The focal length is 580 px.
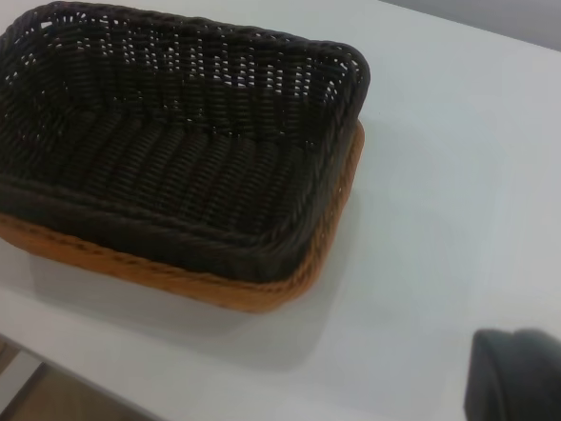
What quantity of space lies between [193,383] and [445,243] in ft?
0.791

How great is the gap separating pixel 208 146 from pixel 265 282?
203mm

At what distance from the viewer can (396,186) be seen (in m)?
0.540

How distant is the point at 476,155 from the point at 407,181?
7.9 cm

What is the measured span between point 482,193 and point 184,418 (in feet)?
1.072

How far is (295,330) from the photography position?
1.483 ft

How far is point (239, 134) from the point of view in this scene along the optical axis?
0.553 m

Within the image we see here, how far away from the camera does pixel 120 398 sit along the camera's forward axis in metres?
0.421

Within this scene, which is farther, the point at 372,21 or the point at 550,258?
the point at 372,21

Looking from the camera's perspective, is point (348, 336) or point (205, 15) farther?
point (205, 15)

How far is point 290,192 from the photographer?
51.1cm

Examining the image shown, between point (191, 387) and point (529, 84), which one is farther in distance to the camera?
point (529, 84)

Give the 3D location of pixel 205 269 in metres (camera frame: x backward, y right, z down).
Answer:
(-0.389, -0.051, 0.039)

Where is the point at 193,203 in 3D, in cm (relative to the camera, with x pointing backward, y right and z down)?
(-50.8, -7.6, -0.6)

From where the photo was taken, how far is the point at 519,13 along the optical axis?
0.707m

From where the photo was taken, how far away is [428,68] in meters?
0.640

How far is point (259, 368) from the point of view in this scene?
43.3 cm

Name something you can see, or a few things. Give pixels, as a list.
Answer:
- pale bar (8, 393)
